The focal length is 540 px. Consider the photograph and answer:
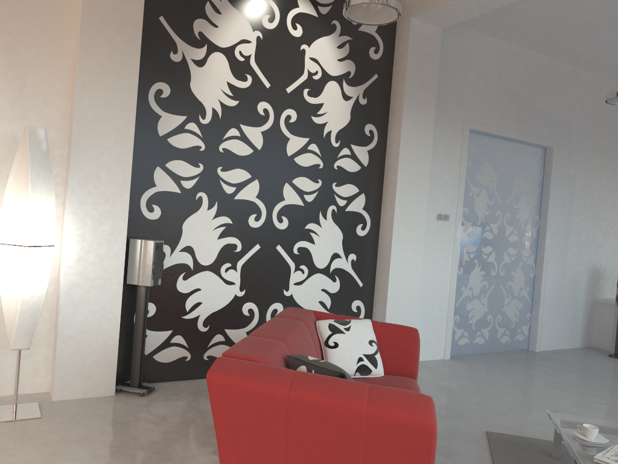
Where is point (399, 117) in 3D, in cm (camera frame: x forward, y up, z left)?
(502, 107, -85)

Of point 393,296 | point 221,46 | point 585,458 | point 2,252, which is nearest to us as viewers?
point 585,458

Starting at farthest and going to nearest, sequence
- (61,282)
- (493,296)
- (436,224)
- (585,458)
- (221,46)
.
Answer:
(493,296)
(436,224)
(221,46)
(61,282)
(585,458)

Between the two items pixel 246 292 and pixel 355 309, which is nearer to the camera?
pixel 246 292

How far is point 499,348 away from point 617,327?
1.53 metres

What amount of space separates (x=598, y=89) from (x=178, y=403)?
6334mm

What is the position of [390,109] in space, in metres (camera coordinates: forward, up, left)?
(5.14, 1.17, -0.79)

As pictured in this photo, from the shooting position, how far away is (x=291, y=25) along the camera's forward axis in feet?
15.0

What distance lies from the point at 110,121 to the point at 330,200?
202cm

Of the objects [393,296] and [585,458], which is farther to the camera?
[393,296]

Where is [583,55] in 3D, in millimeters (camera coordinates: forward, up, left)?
(6163, 2026, -3158)

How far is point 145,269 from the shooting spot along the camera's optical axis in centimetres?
381

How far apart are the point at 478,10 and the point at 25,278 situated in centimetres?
415

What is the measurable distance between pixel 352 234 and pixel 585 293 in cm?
381

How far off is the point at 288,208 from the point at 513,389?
2560mm

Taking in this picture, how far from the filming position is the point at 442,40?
214 inches

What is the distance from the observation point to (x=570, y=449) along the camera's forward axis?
2707 millimetres

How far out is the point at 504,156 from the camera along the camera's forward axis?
6152 mm

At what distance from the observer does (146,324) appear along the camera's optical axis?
4.08m

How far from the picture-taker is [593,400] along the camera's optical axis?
15.2ft

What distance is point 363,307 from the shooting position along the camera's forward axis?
16.8 feet

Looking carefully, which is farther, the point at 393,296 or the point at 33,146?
the point at 393,296

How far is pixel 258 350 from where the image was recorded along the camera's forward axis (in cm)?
242
